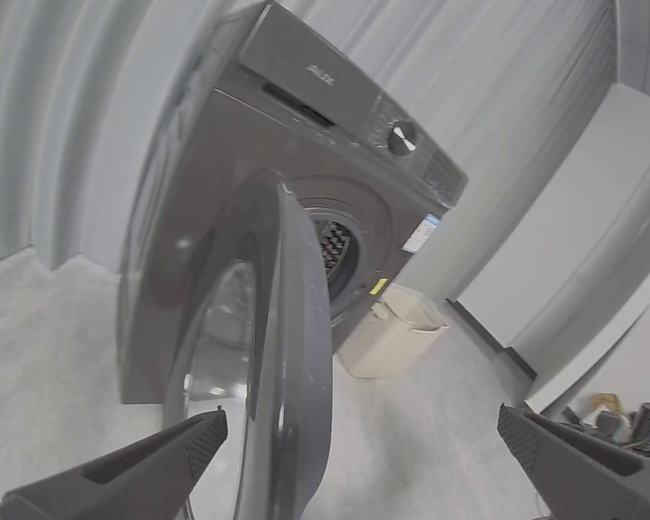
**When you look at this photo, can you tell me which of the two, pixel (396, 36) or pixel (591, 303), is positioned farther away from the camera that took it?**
Pixel (591, 303).

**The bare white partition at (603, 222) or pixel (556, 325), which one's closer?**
The bare white partition at (603, 222).

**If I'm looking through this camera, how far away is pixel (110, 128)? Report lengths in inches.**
25.8 inches.

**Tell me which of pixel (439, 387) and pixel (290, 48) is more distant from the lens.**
Pixel (439, 387).

